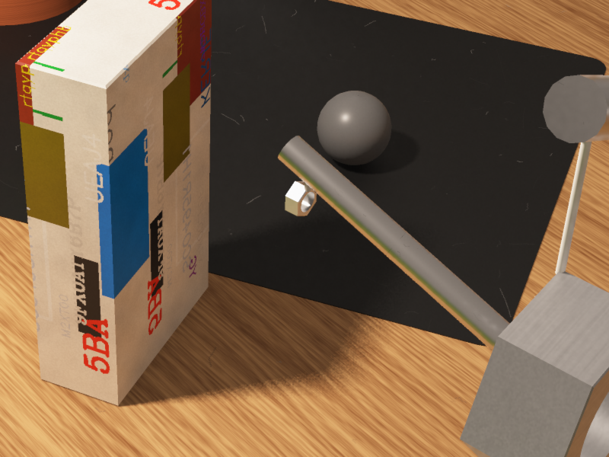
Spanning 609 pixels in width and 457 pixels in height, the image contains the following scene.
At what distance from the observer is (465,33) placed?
35.92 inches

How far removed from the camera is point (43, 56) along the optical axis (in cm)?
55.5

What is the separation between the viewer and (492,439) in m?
0.276

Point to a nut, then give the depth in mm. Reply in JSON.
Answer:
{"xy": [300, 199], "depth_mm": 449}

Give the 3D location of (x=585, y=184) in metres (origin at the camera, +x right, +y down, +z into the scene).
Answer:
(0.151, -0.024, 0.790)

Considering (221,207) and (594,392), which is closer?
(594,392)

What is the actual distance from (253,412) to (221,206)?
15.0 centimetres

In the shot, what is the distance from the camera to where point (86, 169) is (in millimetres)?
567

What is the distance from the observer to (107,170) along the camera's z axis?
1.848ft

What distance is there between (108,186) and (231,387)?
0.129 m

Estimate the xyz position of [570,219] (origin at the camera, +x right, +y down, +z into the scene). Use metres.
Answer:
(0.050, -0.002, 0.277)

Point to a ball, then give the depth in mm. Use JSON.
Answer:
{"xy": [354, 128], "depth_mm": 766}

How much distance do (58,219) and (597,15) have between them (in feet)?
1.549

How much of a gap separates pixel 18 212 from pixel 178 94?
0.174 m

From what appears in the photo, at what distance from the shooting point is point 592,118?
25.4cm

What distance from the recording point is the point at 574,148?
81.6 cm

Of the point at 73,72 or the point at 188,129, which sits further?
the point at 188,129

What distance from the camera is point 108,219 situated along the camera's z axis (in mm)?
578
